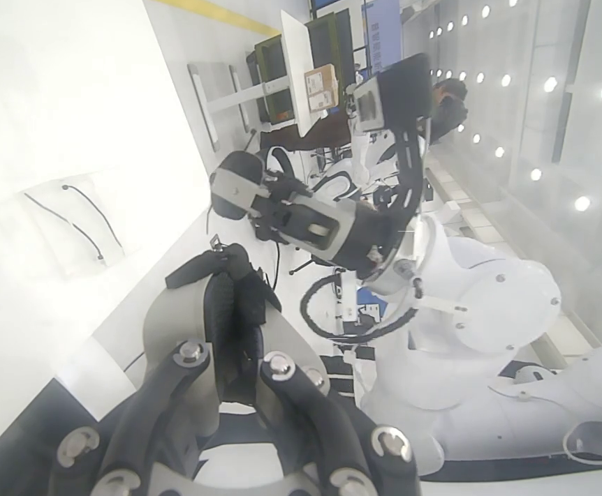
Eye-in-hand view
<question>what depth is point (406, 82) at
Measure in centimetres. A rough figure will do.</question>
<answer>Point (406, 82) sits about 22 centimetres away.</answer>
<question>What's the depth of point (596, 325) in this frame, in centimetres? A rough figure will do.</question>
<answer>The camera is 466 centimetres from point (596, 325).</answer>
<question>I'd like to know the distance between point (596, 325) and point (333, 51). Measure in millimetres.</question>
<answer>Estimated: 4700 millimetres.</answer>
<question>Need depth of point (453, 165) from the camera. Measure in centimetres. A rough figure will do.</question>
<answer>Approximately 690 centimetres.</answer>
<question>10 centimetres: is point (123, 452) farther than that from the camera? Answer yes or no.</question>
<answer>no</answer>
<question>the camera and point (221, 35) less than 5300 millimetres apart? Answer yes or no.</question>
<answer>yes</answer>
